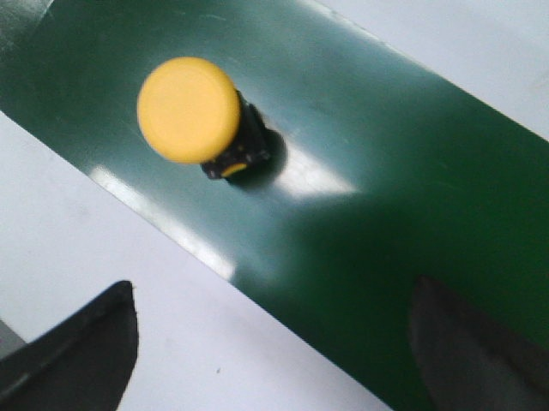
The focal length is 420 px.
**Would a 22 mm slot accommodate the yellow button at 187,102 widthwise? True or false?**
False

**Estimate how far from the lens the yellow button at 187,102 is.**
151 mm

